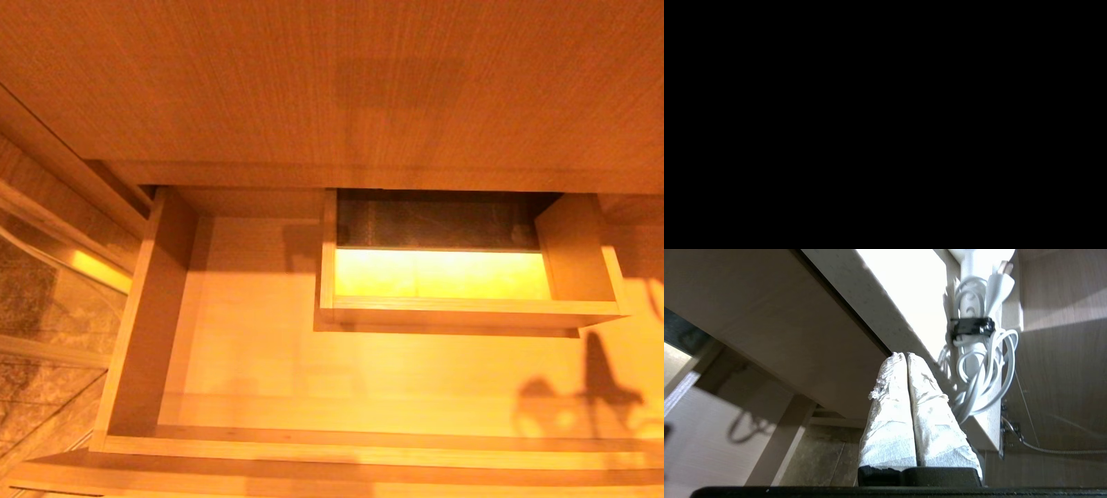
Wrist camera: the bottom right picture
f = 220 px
Q1. Which one is more distant from the lens: the spot at pixel (1081, 435) or the small white hair dryer at (975, 301)?
A1. The spot at pixel (1081, 435)

Q2. What's the distance from my viewpoint to the spot at pixel (808, 337), in centimetres?
A2. About 27.3cm

Q3. What distance is the spot at pixel (1030, 314) from the camera at, in centimetres?
A3. About 49.5cm

Q4. camera to the spot at pixel (783, 286) distance pls
[centimetres]
A4. About 20.7cm

Q5. Find the depth of the spot at pixel (1051, 416). [centimetres]
A5. About 76.1cm

Q6. How far is the spot at pixel (785, 393) from where the picture was taken, in centimetres?
A6. About 74.5cm

Q7. Measure the small white hair dryer at (975, 301) to the spot at pixel (783, 286), straight line. [centimetres]
A7. About 18.9cm

